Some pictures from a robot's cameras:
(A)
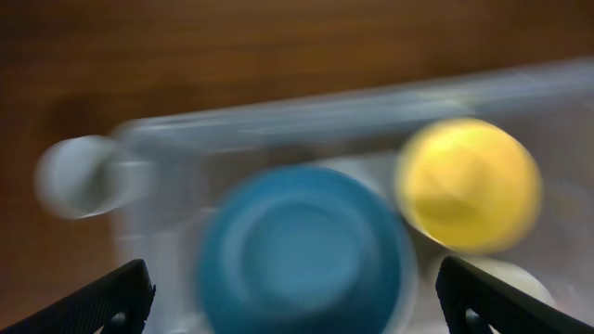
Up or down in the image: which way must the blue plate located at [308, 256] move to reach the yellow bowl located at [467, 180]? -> Up
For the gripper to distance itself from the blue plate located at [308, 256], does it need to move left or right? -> Left
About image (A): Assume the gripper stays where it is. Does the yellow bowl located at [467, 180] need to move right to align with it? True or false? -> False
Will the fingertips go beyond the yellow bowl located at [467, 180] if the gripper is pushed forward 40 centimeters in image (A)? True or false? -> True
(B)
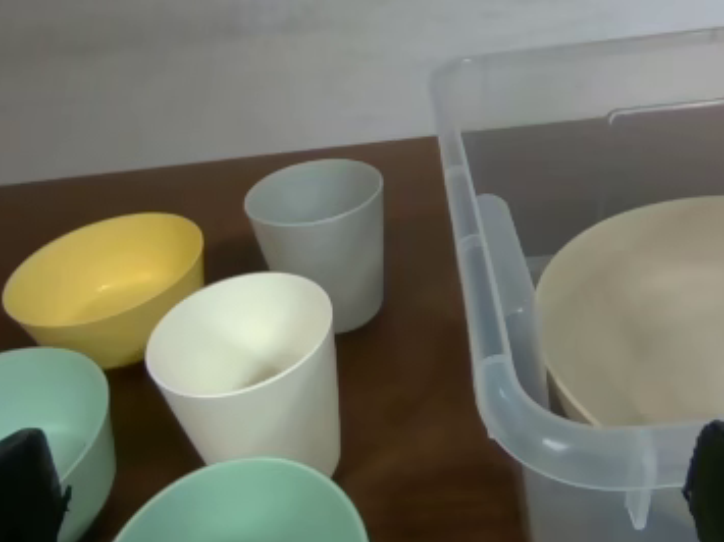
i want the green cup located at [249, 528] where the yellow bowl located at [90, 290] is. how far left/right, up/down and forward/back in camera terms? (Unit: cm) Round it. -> Left: 15 centimeters, then up: 6 centimeters, then forward: 23 centimeters
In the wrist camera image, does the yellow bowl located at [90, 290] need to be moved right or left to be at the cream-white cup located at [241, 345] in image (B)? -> Right
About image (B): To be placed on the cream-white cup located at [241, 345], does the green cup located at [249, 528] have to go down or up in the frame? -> Up
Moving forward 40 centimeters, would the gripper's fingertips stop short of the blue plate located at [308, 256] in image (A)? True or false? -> False
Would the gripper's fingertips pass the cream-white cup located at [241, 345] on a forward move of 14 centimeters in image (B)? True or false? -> False
